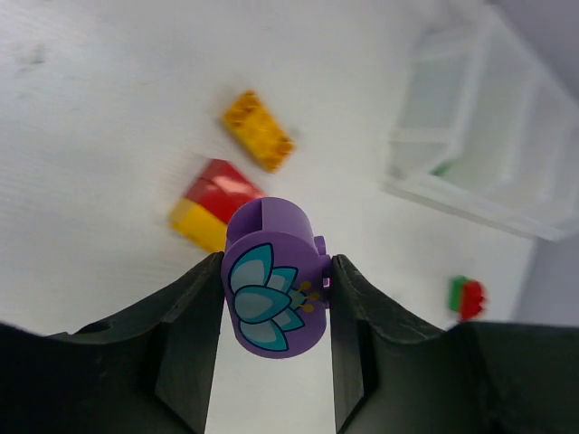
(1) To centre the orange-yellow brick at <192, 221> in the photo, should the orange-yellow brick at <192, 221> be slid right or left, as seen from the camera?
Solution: right
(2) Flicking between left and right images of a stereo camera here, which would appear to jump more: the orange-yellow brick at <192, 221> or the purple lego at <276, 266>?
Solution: the purple lego
